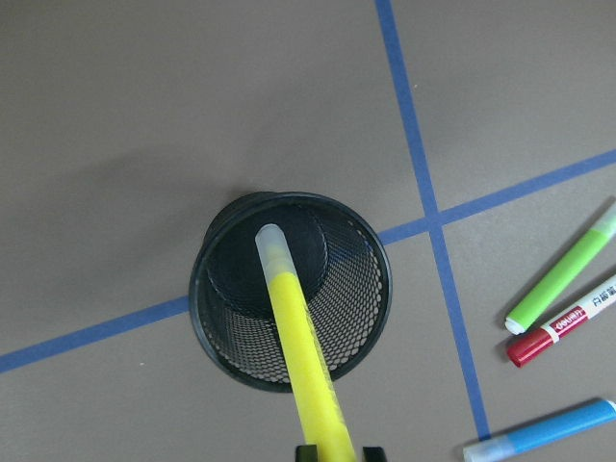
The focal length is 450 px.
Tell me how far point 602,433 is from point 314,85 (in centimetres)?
37.7

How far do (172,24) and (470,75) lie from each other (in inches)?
7.96

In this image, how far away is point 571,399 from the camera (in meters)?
0.369

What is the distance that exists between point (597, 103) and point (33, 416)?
0.455 meters

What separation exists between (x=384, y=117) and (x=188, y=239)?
0.155 m

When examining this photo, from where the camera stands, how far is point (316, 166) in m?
0.302

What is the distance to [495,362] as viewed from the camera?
34.9cm

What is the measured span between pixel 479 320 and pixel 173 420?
9.21 inches

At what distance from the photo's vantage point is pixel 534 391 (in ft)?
1.184

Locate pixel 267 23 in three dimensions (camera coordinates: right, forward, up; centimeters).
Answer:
(-2.6, 28.3, 13.3)

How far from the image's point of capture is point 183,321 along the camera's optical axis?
297mm

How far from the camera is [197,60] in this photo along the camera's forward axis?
278mm

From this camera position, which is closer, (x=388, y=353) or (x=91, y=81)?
(x=91, y=81)

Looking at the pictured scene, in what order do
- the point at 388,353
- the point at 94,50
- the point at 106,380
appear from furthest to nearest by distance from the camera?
the point at 388,353, the point at 106,380, the point at 94,50

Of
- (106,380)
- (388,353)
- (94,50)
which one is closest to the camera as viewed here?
(94,50)

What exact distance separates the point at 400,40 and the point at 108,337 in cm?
27.5

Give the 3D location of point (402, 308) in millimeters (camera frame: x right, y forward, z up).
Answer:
(70, 328, -56)

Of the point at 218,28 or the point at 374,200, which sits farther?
the point at 374,200

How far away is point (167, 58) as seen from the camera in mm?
274

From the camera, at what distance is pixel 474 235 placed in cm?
33.2

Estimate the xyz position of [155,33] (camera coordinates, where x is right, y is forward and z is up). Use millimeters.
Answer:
(-93, 271, 121)

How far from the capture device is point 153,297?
0.291m

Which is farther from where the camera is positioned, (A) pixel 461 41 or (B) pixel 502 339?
(B) pixel 502 339
